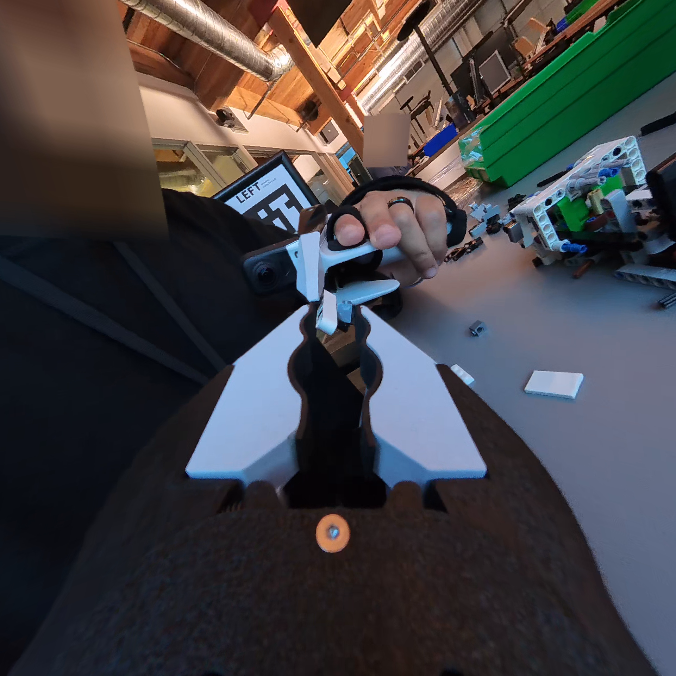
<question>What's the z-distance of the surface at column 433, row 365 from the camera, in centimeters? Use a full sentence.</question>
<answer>The distance between the lens and the surface at column 433, row 365 is 9.4 cm.</answer>
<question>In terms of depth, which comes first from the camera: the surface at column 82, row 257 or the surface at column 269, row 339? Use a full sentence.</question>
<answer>Of the two, the surface at column 82, row 257 and the surface at column 269, row 339, the one nearest the camera is the surface at column 269, row 339.</answer>
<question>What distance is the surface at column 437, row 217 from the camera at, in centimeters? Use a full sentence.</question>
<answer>The estimated depth of the surface at column 437, row 217 from the camera is 20.7 cm.</answer>
